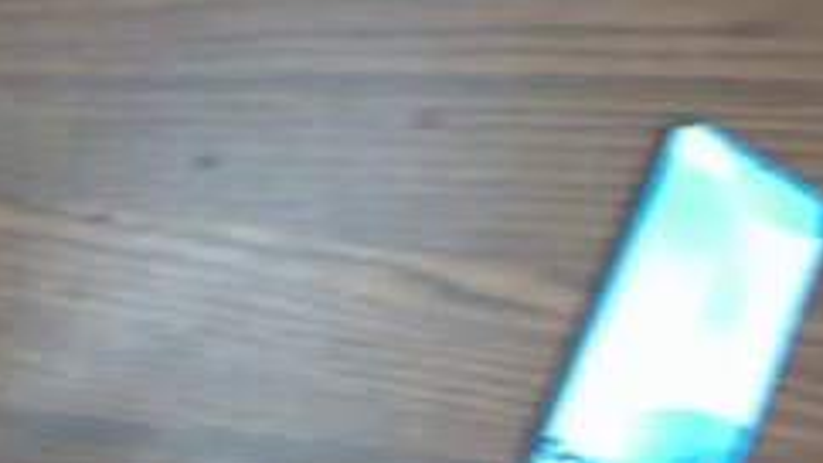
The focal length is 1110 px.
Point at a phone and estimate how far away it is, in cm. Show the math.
Location: (671, 376)
Edges: (596, 304), (776, 376)
Apparent size = √((776 − 596)² + (376 − 304)²) = 194 px
Physical size ≈ 7.8 cm
Distance = focal length × physical size ÷ apparent size = 1110 × 7.8 ÷ 194 = 44.6 cm
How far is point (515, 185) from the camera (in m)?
0.434
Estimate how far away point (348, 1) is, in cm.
43.9
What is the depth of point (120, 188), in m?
0.403
